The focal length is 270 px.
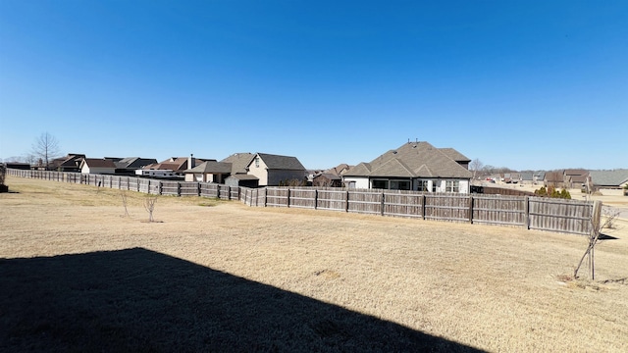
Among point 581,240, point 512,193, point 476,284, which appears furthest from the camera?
point 512,193

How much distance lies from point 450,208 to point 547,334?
13.2 metres

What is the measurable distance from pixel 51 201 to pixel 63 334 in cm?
2269

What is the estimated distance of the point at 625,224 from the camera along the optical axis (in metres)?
18.5

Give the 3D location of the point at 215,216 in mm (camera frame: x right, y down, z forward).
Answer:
(-6198, 2498, 16922)

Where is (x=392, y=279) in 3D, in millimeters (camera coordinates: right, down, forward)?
(1896, 2516, 6543)

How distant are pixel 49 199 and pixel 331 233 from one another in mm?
22972

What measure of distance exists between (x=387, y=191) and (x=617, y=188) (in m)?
75.7

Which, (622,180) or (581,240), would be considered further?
(622,180)

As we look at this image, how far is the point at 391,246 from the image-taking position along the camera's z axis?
10.0 meters

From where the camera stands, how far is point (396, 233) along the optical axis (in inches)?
493

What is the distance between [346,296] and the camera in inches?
218

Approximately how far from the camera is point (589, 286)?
21.6 ft

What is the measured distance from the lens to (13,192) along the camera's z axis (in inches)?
915

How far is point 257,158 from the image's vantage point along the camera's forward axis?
45844 millimetres

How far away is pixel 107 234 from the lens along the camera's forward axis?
10.4 meters

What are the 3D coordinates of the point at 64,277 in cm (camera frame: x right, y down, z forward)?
(-540, 220, 582)

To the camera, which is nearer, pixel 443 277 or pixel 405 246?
pixel 443 277

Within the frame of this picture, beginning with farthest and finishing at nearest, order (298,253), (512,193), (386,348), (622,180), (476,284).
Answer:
(622,180) > (512,193) > (298,253) > (476,284) > (386,348)

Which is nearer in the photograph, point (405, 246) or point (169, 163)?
point (405, 246)

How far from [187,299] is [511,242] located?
12466 millimetres

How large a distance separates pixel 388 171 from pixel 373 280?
2353 centimetres

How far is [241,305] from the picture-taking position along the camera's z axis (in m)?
4.98
